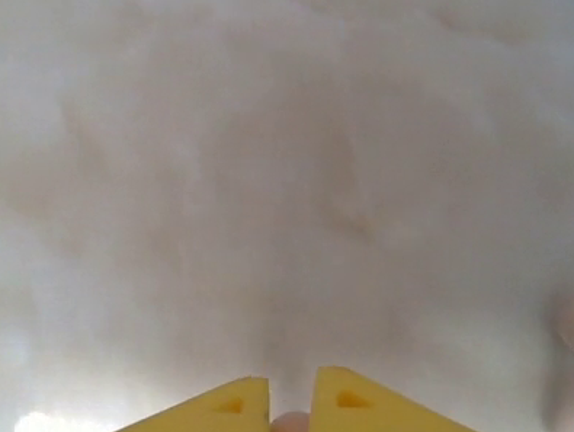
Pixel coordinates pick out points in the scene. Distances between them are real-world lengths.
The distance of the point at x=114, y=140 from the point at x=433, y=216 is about 6.4 centimeters.
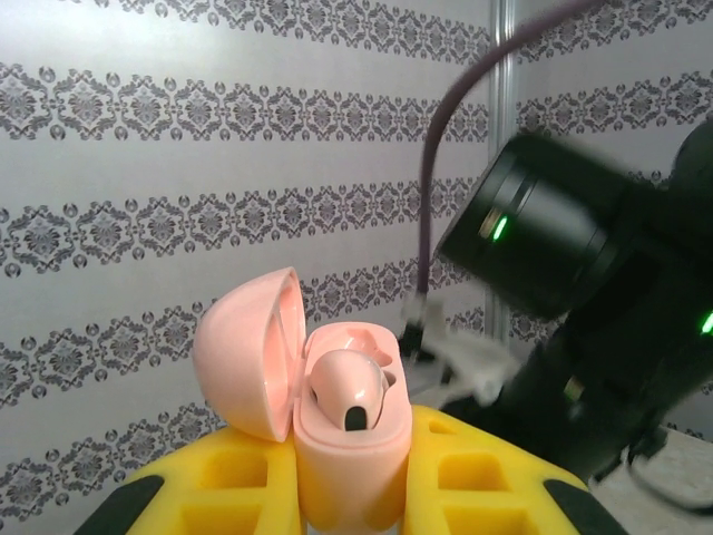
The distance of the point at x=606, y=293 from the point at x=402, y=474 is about 15.2 centimeters.
